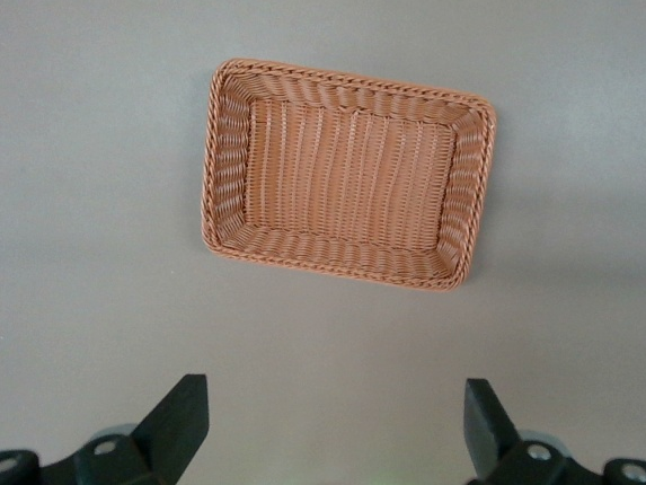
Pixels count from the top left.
Operator: So how far away from us is the brown wicker basket in this picture?
Robot: Close to 0.593 m.
Operator: Would a ruler show the brown wicker basket as wider than 0.39 m? Return a boolean.
Robot: false
Operator: Okay, and how long is the brown wicker basket?
Robot: I make the brown wicker basket about 0.344 m.
